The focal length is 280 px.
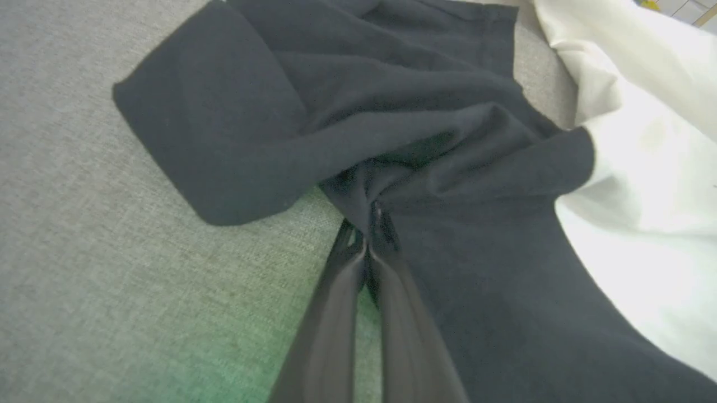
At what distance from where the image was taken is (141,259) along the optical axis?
0.100 m

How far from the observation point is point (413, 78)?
126 millimetres

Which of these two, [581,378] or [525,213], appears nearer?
[581,378]

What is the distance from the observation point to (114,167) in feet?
0.364

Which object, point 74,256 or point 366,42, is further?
point 366,42

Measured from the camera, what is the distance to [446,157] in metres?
0.119

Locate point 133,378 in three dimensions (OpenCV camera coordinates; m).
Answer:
(-0.074, 0.062, 0.086)

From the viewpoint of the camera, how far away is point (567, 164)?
11.3cm

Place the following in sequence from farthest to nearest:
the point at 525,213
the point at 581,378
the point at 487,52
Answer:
1. the point at 487,52
2. the point at 525,213
3. the point at 581,378

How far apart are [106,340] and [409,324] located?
0.103 m

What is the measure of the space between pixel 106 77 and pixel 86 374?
0.428 ft

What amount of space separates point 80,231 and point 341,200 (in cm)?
10.1

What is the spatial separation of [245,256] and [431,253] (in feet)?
0.243

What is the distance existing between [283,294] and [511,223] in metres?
0.101

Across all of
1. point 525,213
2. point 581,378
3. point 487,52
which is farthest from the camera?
point 487,52

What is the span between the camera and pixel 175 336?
0.301 feet

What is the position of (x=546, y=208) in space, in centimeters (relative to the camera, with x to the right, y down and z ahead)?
(8.8, 0.8, 12.5)

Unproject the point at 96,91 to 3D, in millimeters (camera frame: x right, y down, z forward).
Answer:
(-125, -48, 126)

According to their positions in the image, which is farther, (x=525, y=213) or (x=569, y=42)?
(x=569, y=42)

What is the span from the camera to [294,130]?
0.119 m

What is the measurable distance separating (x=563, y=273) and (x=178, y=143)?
0.166 m

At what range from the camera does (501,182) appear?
11.9 cm

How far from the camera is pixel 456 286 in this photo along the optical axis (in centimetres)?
11.0
